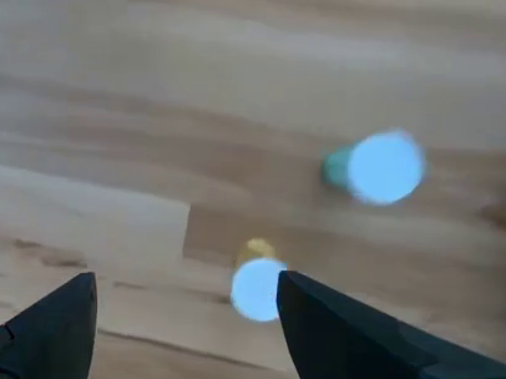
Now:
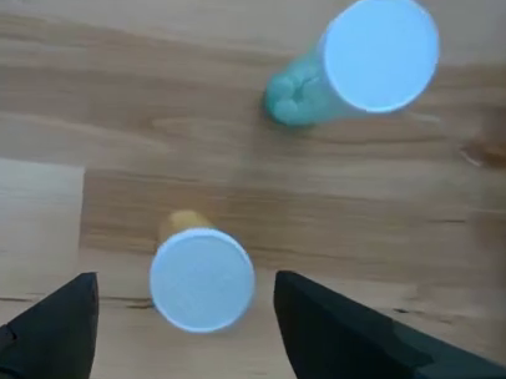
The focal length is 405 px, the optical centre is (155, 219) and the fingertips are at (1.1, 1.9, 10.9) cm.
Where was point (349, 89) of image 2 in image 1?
[365, 186]
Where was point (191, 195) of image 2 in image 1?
[264, 229]
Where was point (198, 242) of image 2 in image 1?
[270, 263]
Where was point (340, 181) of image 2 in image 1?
[379, 230]
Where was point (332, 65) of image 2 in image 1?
[354, 171]
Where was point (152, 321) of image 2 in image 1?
[228, 312]
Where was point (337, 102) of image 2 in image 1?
[359, 192]
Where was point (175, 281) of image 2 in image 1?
[248, 288]
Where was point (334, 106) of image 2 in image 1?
[359, 192]
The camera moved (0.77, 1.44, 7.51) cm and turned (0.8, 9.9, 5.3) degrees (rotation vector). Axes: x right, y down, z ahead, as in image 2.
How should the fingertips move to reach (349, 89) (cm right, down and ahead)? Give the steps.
Same point in image 1: (365, 186)
Lens distortion: small
Without the rotation = (365, 186) rotated by (-0.8, -9.9, -5.3) degrees = (279, 179)
Parallax in y = 179 - 89 = 90 px
Pixels from centre = 179 - 219 = -40 px
Depth = (focal length * move down - pixels from centre * move ahead) / parallax = (405 * 1.44 - (-40) * 7.51) / 90 = (583.2 - (-300.4)) / 90 = 883.6 / 90 = 9.8 cm
Right of the camera = (x - centre x) * depth / focal length = (349 - 155) * 9.8 / 405 = 4.7 cm
Down from the camera = (y - centre y) * depth / focal length = (89 - 219) * 9.8 / 405 = -3.1 cm
From the fingertips = (right, down, depth) - fingertips = (4.7, -3.1, 9.8) - (1.1, 1.9, 10.9) = (3.6, -5.0, -1.1) cm
Would the fingertips close on that exact spot? no
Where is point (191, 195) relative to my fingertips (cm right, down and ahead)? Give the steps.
Same point in image 1: (264, 229)
Lens distortion: small
Without the rotation = (264, 229) rotated by (-0.8, -9.9, -5.3) degrees = (192, 228)
Parallax in y = 228 - 195 = 33 px
Pixels from centre = 228 - 219 = 9 px
Depth = (focal length * move down - pixels from centre * move ahead) / parallax = (405 * 1.44 - 9 * 7.51) / 33 = (583.2 - 67.59) / 33 = 515.61 / 33 = 15.6 cm
Right of the camera = (x - centre x) * depth / focal length = (191 - 155) * 15.6 / 405 = 1.4 cm
Down from the camera = (y - centre y) * depth / focal length = (195 - 219) * 15.6 / 405 = -0.9 cm
From the fingertips = (right, down, depth) - fingertips = (1.4, -0.9, 15.6) - (1.1, 1.9, 10.9) = (0.3, -2.8, 4.7) cm
Would the fingertips close on that exact spot? no
